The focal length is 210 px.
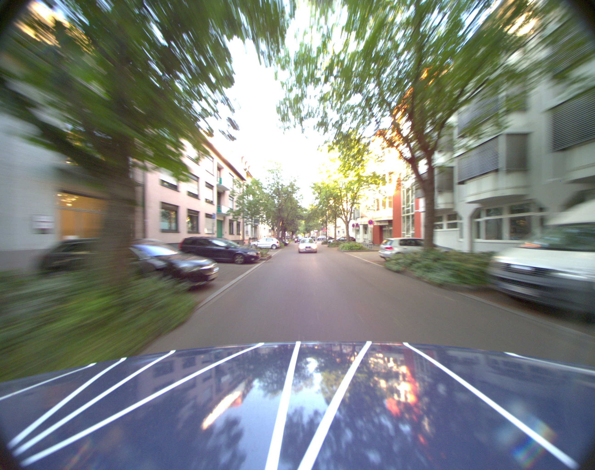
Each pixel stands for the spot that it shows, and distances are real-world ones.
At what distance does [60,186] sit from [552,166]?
1993 centimetres

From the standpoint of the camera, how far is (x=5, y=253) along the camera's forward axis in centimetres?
637

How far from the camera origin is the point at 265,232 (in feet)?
182

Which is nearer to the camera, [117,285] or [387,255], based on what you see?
[117,285]

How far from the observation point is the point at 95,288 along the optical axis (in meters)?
2.87

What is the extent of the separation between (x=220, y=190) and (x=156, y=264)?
19.8m

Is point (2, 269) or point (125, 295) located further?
point (2, 269)

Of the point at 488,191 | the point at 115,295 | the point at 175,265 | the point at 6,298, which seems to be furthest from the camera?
the point at 488,191

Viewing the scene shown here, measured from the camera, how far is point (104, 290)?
2.97 m

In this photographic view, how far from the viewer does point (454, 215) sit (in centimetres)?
1508

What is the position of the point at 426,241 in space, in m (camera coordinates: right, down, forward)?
(5.22, 0.19, 8.57)

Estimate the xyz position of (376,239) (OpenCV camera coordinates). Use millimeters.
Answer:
(11399, 321, 30606)

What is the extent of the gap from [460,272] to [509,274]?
1.63 m

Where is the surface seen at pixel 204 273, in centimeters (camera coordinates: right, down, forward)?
(-266, 102, 591)

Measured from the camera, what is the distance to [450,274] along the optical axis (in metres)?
6.43

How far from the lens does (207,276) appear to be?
20.2 feet

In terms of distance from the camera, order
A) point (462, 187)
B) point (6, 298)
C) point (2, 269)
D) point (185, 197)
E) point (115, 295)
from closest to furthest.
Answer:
point (115, 295), point (6, 298), point (2, 269), point (462, 187), point (185, 197)

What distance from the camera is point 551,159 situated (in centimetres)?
903

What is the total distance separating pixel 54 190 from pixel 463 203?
19.5 metres

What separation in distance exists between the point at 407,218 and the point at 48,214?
27938 millimetres

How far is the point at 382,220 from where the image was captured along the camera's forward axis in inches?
1009

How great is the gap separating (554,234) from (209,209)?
21.6m

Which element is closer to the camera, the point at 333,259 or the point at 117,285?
the point at 117,285
